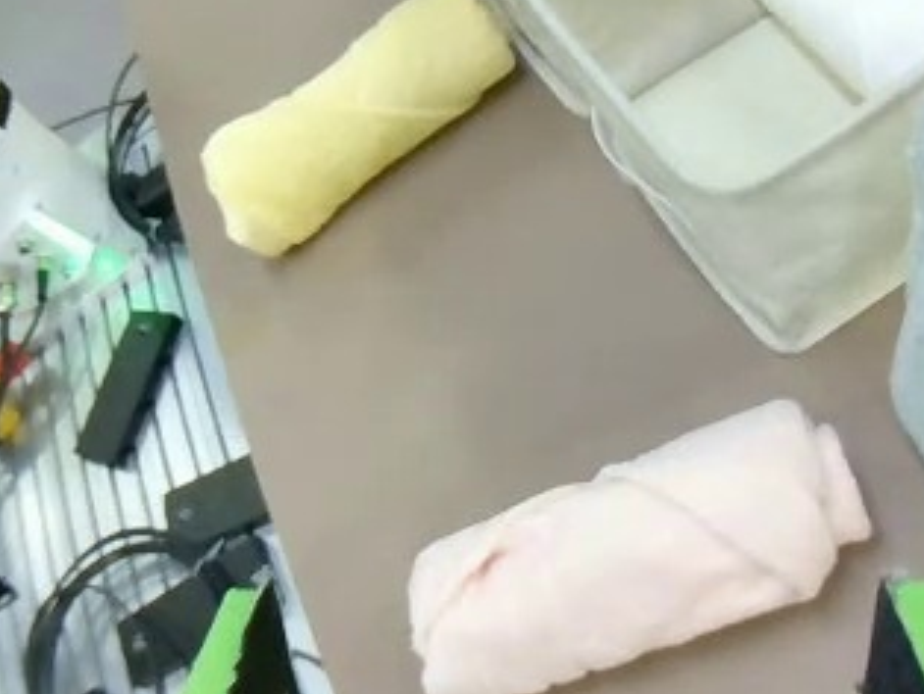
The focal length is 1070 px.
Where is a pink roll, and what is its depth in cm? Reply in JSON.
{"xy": [716, 530], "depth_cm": 44.3}
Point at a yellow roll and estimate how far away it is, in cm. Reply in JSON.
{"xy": [292, 160], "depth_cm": 67.4}
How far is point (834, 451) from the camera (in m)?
0.467
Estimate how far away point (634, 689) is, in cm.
49.8
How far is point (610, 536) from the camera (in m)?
0.456
